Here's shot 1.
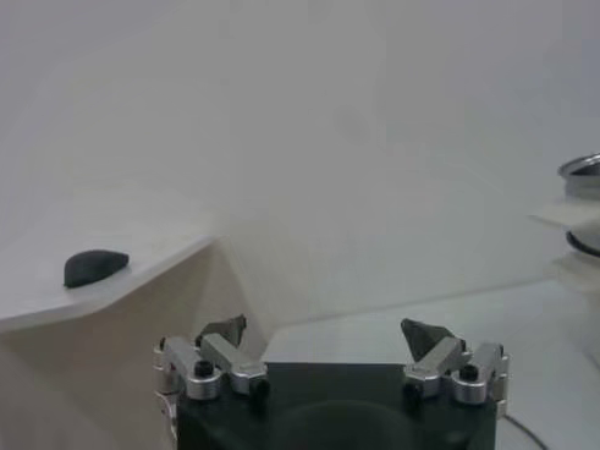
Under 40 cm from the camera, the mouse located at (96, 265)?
No.
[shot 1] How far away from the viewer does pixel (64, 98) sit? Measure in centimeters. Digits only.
73.3
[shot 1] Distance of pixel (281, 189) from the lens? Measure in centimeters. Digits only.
71.6
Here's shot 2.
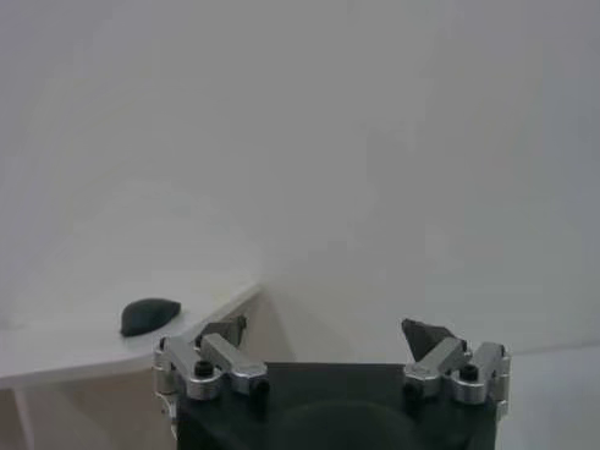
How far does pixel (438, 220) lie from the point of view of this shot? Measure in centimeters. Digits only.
66.5
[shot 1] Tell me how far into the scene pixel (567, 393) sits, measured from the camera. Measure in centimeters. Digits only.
40.1
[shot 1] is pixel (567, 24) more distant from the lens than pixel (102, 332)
No.
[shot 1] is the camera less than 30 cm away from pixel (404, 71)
No.
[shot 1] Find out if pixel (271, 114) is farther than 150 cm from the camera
No.
